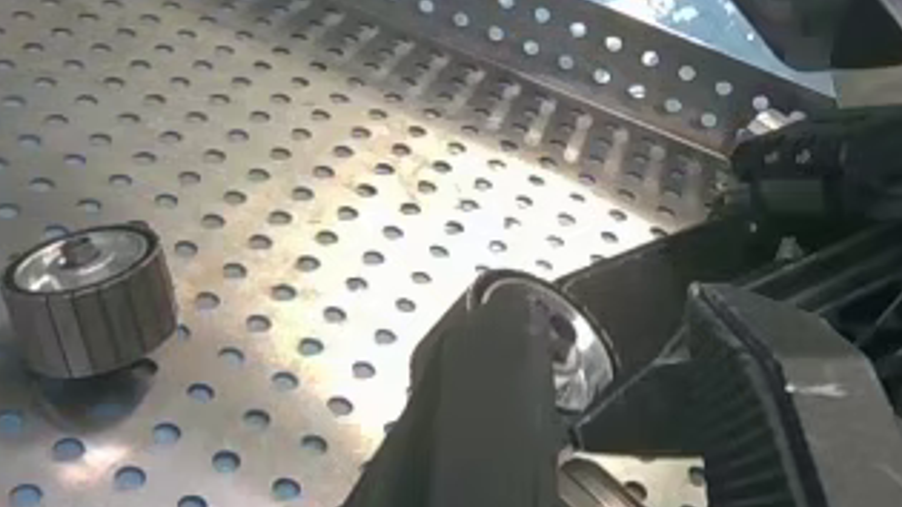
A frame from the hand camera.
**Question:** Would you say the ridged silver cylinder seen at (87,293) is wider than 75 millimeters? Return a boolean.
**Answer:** False

